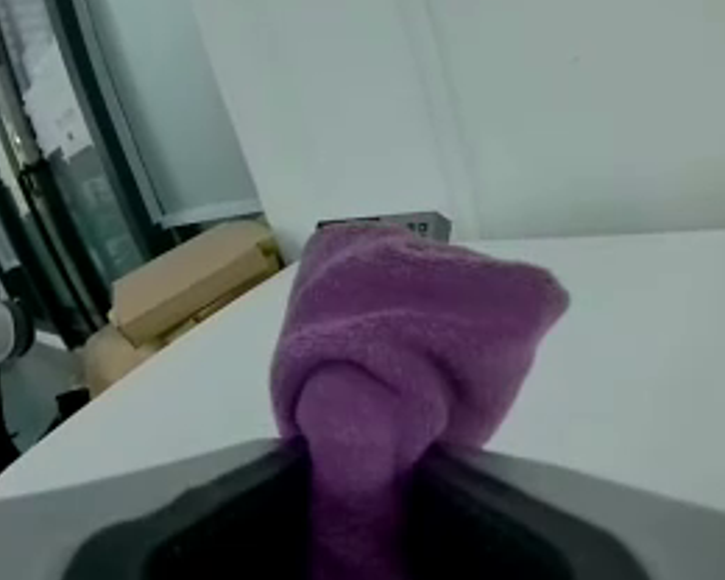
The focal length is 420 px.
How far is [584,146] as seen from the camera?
0.480m

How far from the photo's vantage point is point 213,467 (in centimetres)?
8.8

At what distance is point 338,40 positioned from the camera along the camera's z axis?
0.551 metres

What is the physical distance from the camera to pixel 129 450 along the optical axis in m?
0.371

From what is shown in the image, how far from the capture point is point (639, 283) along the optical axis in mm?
364

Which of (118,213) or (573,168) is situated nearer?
(573,168)

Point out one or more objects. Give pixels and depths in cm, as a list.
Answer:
- cloth (388, 369): 9.8 cm

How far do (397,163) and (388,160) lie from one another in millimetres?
14

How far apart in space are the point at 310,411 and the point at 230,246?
2.167 ft

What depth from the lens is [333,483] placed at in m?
0.096

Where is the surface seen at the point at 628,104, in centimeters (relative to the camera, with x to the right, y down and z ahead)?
(32.2, -21.5, 42.9)

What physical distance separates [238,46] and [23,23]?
171.0 centimetres

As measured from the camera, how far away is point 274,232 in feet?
2.527

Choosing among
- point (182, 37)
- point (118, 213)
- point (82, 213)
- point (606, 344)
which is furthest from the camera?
point (82, 213)

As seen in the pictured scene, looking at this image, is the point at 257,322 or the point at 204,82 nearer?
the point at 257,322

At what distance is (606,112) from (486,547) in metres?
0.530

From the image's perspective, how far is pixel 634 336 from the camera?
308mm

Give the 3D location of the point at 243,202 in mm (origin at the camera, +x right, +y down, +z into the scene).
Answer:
(-370, -271, 1265)
